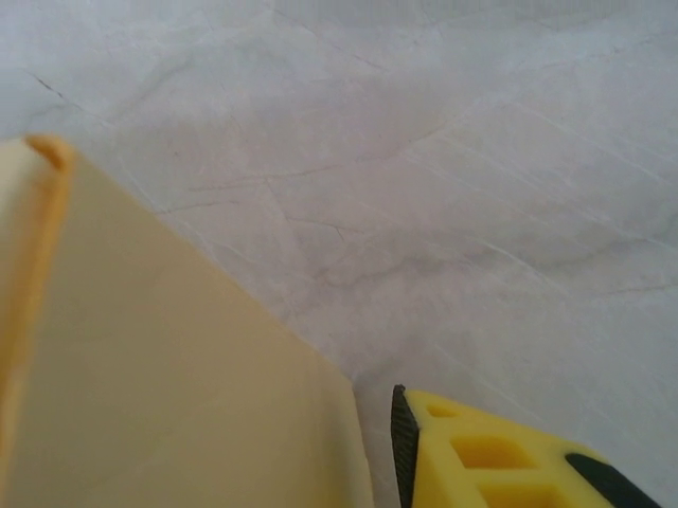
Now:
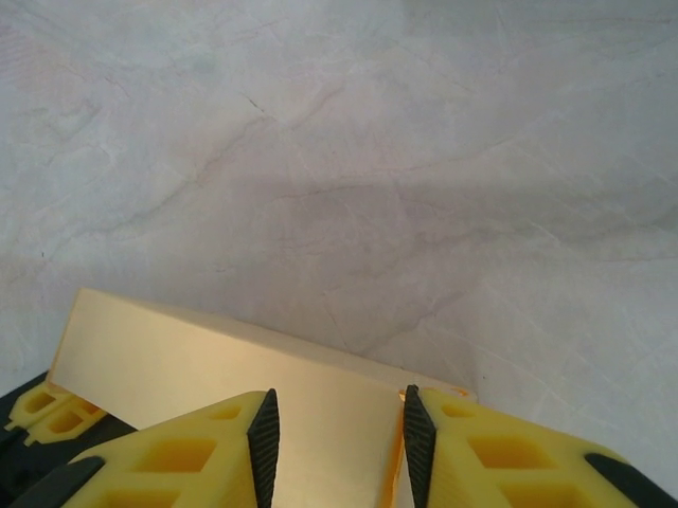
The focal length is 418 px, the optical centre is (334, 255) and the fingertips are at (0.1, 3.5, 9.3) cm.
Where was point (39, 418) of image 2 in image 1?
out of view
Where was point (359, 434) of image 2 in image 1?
out of view
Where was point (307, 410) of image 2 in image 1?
out of view
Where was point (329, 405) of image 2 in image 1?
out of view
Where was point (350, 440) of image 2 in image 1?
out of view
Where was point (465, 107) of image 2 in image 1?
[373, 88]
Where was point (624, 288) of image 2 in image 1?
[636, 333]
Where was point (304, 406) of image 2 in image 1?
out of view
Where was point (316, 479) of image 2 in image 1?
out of view
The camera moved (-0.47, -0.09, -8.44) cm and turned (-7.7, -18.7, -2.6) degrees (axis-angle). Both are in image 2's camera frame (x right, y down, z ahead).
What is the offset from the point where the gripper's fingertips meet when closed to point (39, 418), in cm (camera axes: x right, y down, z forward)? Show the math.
Same point in image 1: out of view, so can't triangulate
Depth ≈ 16.8 cm
Right of the camera ≈ -12.0 cm
Down from the camera ≈ 6.7 cm
Offset = (right, down, depth) - fingertips = (-12.0, 6.7, 16.8) - (0.1, 3.5, 9.3) = (-12.1, 3.2, 7.5) cm
If I closed now, would that point be between the fingertips? no
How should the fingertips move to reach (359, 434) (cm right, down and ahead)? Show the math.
Same point in image 1: out of view, so can't triangulate
Depth ≈ 11.2 cm
Right of the camera = (x - centre x) · depth / focal length = (359 - 334) · 11.2 / 418 = 0.7 cm
Down from the camera = (y - centre y) · depth / focal length = (434 - 255) · 11.2 / 418 = 4.8 cm
Offset = (right, down, depth) - fingertips = (0.7, 4.8, 11.2) - (0.1, 3.5, 9.3) = (0.6, 1.3, 1.9) cm
If I closed now, would that point be between the fingertips? no
